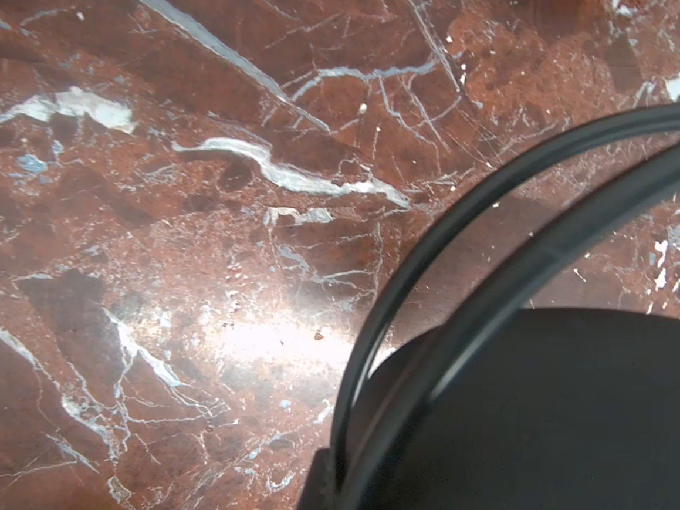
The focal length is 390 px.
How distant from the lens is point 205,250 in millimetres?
209

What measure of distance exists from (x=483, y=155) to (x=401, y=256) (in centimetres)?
7.4

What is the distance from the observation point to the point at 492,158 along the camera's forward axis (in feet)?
0.759

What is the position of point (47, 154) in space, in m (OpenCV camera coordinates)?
(-0.134, -0.044, 0.184)

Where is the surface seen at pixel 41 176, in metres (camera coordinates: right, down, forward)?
(-0.138, -0.034, 0.186)

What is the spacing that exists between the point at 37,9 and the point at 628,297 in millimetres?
376

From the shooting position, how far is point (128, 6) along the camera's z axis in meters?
0.177

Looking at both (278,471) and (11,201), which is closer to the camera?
(11,201)

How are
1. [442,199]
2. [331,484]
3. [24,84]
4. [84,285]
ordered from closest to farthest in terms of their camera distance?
[331,484] → [24,84] → [84,285] → [442,199]

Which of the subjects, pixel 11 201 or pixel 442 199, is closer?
pixel 11 201

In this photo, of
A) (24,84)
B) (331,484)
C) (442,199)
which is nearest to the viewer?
(331,484)

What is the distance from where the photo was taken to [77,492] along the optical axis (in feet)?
0.742

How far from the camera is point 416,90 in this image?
0.213 m

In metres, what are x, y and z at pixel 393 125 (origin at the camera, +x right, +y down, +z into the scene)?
(0.030, -0.066, 0.215)

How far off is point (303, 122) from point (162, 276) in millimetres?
104

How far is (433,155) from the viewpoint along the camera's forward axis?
22.3cm

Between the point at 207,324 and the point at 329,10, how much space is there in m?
0.165

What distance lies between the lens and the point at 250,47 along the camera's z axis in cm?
19.1

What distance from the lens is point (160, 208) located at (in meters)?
0.200

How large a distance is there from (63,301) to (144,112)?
0.317 ft

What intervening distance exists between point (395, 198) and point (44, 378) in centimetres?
20.5

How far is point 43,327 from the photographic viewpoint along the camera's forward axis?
202 mm

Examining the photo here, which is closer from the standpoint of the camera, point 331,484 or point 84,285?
point 331,484
